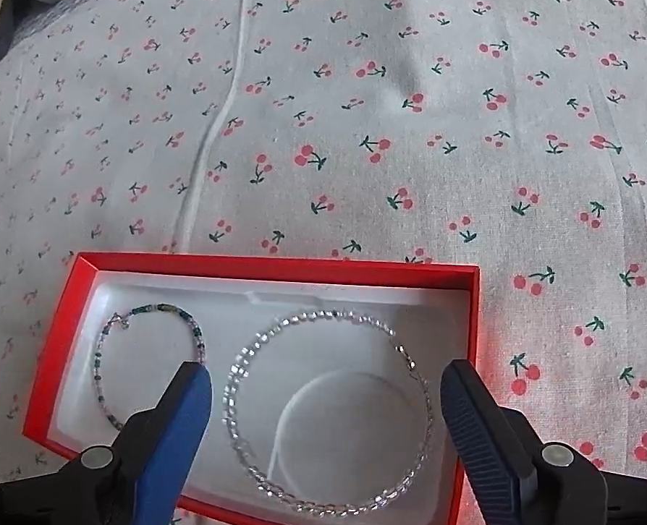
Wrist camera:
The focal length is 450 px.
Q1. Quick one: depth of the surface at (111, 19)?
1) 74.7 cm
2) 34.7 cm
3) 7.5 cm
4) 16.1 cm
A1. 2)

Q2. Quick one: depth of the surface at (336, 387)?
1) 15.3 cm
2) 5.3 cm
3) 3.1 cm
4) 9.0 cm
A2. 1)

Q3. Quick one: depth of the surface at (280, 154)?
1) 23.8 cm
2) 42.6 cm
A3. 1)

